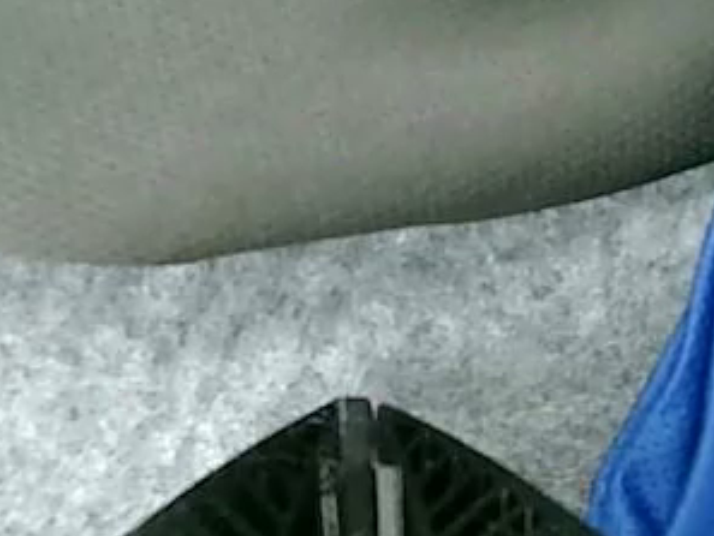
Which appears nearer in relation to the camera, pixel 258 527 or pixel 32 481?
pixel 258 527

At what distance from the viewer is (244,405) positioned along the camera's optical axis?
0.13 metres

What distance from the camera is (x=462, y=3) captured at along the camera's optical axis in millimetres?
126

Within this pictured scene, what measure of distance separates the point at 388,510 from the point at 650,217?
0.05 meters

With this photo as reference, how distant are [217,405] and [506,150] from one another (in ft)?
0.15

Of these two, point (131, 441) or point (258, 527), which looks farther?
point (131, 441)

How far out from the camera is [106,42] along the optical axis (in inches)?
5.01

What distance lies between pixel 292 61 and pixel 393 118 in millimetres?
13

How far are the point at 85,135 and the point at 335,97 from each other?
0.097 feet

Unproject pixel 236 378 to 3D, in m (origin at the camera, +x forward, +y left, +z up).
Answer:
(0.133, 0.014, -0.013)

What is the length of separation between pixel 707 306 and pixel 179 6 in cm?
7.1

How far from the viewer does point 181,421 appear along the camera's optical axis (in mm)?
134

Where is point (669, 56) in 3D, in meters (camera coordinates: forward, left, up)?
(0.126, -0.037, 0.025)

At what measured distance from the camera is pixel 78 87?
12.8 cm

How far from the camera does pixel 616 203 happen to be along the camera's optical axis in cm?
12.9

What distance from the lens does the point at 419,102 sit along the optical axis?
0.417ft

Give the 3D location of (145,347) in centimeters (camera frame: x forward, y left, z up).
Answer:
(13.4, 2.5, -1.0)

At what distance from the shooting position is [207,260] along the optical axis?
13.2cm

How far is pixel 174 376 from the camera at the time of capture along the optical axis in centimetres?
13.4
